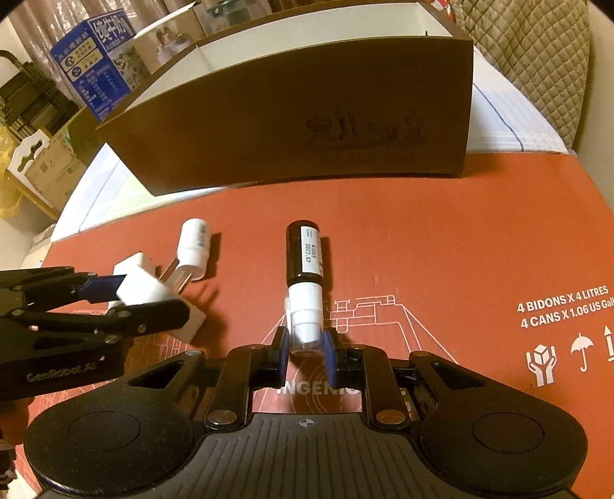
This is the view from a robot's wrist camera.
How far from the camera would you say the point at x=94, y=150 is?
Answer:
Roughly 90.2 cm from the viewpoint.
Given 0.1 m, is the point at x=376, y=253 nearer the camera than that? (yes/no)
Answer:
No
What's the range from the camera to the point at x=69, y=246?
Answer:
Around 34.2 cm.
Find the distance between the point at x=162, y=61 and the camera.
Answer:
I'd say 39.2 cm.
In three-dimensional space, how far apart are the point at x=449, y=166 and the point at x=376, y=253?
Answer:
~9.8 cm
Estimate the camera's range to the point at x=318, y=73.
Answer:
15.5 cm.
